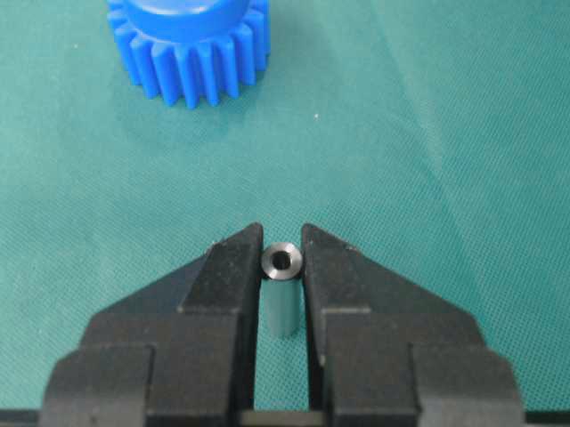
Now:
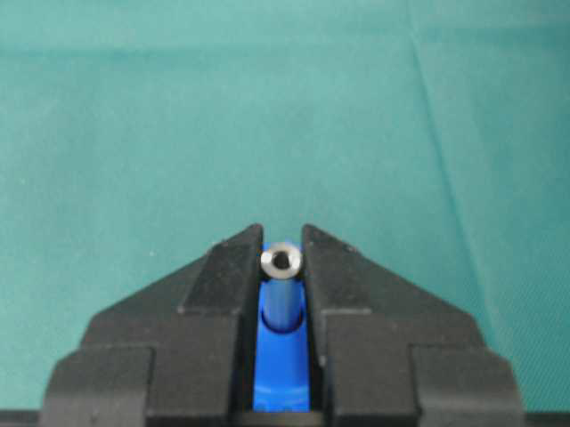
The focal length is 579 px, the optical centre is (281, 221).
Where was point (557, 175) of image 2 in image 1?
out of view
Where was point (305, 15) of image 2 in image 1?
out of view
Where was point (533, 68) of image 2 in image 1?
out of view
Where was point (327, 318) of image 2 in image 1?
on the gripper
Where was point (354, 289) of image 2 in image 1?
on the gripper
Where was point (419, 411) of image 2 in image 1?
on the gripper
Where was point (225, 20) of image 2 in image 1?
out of view
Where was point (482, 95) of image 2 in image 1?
out of view
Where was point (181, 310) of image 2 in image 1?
on the gripper
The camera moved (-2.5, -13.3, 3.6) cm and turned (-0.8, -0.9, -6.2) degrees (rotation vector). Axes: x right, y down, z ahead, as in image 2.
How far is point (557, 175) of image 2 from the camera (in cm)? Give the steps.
In image 1: out of view, so can't triangulate
Depth ≈ 26.5 cm
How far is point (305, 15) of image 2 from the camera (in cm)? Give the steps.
In image 1: out of view, so can't triangulate
Depth ≈ 30.7 cm
